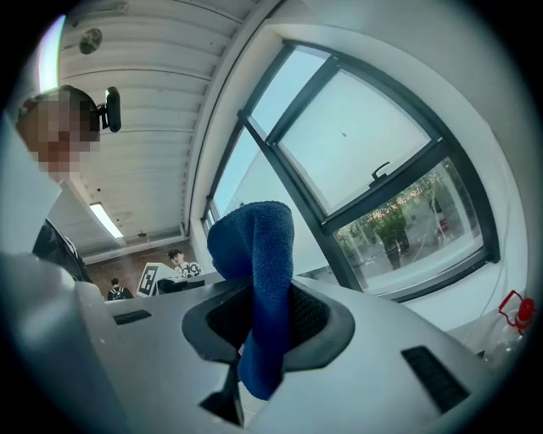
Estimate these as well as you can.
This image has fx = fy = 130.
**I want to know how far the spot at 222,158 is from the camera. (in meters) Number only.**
1.79

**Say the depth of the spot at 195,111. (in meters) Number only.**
1.23

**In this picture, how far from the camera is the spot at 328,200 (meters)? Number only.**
0.85

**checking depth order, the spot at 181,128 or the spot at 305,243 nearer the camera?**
spot at 305,243

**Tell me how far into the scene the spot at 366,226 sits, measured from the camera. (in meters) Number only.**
0.73

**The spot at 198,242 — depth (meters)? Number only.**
2.80

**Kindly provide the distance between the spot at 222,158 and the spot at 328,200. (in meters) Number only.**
1.66

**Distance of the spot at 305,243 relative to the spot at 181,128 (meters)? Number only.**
2.07

